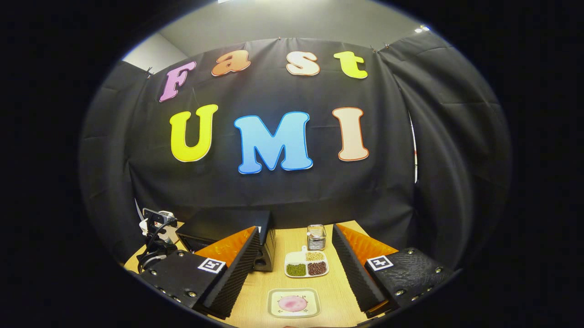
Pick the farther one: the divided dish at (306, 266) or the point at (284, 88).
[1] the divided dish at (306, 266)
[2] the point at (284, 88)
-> [2]
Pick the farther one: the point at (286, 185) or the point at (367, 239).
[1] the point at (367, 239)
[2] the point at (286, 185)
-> [2]
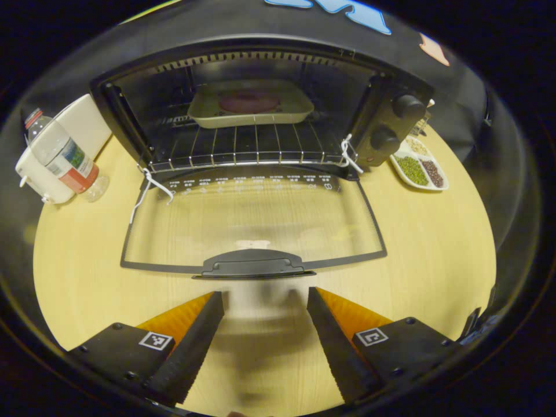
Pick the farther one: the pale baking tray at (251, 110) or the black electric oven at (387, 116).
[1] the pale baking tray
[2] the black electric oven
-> [1]
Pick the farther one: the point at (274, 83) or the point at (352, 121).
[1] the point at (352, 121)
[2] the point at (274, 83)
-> [2]
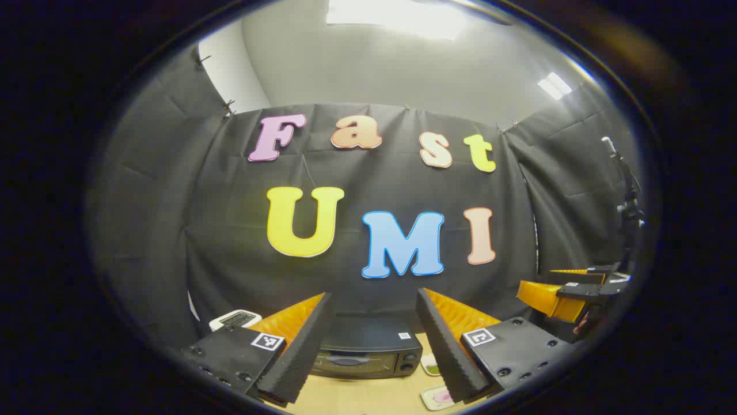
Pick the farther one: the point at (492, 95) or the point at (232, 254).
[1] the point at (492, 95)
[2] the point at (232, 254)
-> [1]
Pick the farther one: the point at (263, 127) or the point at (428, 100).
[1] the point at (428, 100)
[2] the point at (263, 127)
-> [1]
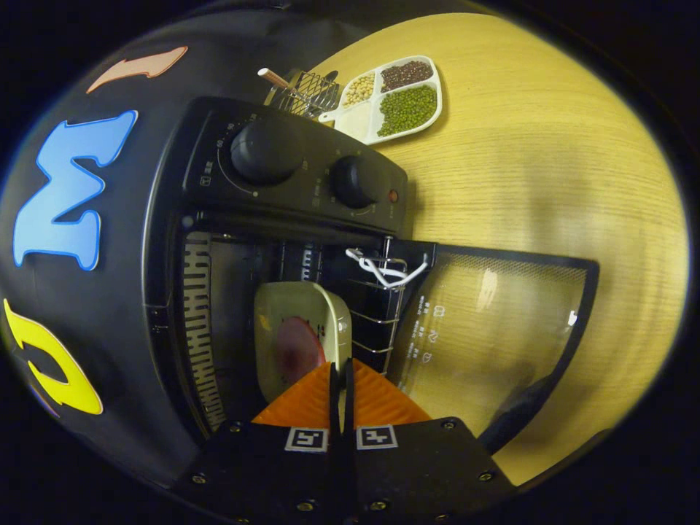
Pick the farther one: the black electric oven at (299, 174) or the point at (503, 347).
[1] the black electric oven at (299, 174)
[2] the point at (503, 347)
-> [2]
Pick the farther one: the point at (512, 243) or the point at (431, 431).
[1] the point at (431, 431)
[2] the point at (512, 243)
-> [2]
